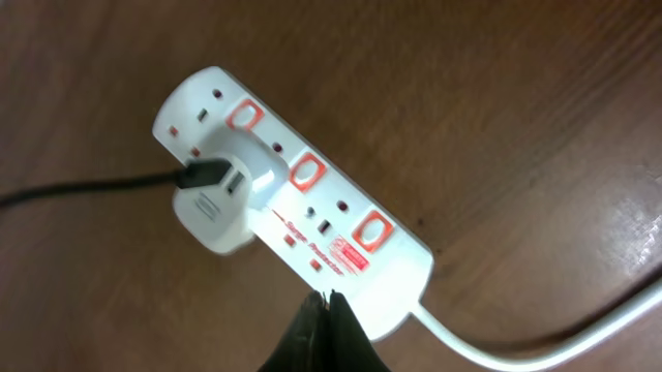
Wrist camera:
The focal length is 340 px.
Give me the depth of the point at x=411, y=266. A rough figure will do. 20 centimetres.
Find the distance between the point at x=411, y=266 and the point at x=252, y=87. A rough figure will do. 17 centimetres.
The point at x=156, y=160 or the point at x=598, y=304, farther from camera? The point at x=156, y=160.
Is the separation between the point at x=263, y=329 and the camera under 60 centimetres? Yes.
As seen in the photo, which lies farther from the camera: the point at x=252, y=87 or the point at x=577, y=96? The point at x=252, y=87.
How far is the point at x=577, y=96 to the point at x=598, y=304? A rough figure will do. 13 centimetres.
